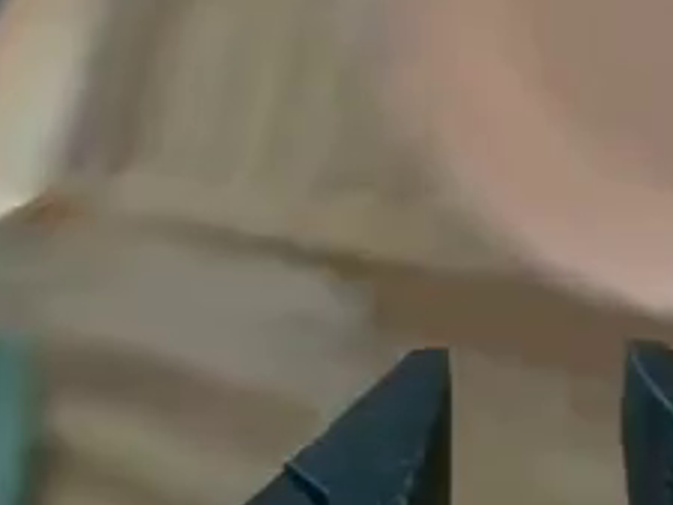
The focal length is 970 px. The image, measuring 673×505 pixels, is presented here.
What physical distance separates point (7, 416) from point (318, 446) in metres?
0.63

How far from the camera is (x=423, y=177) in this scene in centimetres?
48.0

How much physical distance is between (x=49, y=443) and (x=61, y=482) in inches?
1.15

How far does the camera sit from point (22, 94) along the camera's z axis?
74.4 centimetres

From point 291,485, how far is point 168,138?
56.4 centimetres

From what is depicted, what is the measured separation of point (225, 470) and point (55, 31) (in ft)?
1.24

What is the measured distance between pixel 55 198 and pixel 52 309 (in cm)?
7.9

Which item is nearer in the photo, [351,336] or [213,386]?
[351,336]

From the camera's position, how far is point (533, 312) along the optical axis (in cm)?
42.5

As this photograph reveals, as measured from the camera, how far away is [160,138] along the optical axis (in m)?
0.62

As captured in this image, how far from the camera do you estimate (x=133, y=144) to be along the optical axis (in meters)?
0.64

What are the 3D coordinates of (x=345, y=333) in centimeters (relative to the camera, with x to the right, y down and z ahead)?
(0.6, 4.0, 49.3)

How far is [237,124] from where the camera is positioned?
1.905 feet

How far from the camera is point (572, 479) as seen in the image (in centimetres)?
39.7

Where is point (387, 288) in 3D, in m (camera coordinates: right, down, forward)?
(0.026, 0.017, 0.481)

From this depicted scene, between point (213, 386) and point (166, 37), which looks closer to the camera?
point (213, 386)

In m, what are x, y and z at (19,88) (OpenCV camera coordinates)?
(-0.234, -0.124, 0.749)

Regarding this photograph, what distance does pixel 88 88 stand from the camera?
2.262ft

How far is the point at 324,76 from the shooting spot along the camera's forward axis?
54.2 cm

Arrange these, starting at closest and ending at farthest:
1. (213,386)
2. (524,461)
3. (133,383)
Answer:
(524,461)
(213,386)
(133,383)

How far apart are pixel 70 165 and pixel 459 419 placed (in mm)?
367

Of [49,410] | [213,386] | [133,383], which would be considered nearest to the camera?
[213,386]

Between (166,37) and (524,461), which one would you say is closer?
(524,461)
